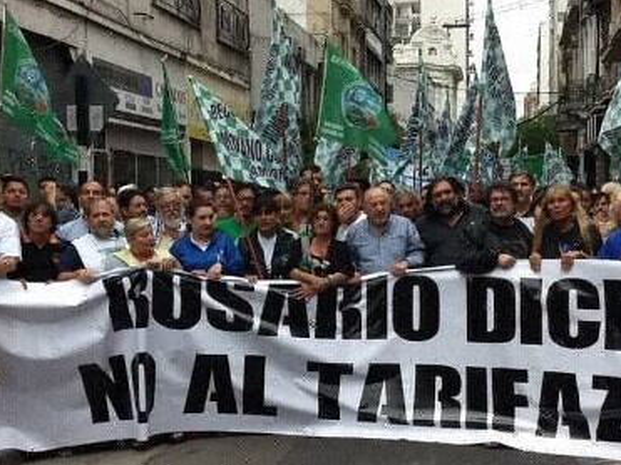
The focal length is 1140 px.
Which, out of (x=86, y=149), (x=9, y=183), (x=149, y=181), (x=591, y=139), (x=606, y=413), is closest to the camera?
(x=606, y=413)

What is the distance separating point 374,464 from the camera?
6.88m

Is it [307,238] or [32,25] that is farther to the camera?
[32,25]

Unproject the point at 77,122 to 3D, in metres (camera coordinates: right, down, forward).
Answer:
(-2.74, -1.30, 13.49)

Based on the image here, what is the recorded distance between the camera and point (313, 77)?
4091 centimetres

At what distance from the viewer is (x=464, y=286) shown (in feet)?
24.7

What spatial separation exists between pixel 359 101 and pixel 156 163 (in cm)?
1177

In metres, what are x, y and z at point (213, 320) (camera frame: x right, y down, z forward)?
(-0.65, 0.59, 7.72)

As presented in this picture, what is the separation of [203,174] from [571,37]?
1792 inches

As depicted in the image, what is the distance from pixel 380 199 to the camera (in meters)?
7.99

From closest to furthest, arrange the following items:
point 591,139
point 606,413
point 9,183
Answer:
point 606,413
point 9,183
point 591,139

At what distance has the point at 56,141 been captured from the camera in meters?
10.6

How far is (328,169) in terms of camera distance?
12081 millimetres

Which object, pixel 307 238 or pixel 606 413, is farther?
pixel 307 238

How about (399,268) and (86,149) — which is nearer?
(399,268)

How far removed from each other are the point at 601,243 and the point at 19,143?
1001 centimetres

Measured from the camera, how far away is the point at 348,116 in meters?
12.0

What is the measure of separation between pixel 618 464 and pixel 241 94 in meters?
22.4

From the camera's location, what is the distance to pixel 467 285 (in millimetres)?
7505

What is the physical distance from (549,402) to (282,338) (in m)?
1.81

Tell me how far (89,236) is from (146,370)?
1.09 meters

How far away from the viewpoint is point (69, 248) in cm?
793

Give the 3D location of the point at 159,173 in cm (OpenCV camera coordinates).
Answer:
(-309, -123, 2348)
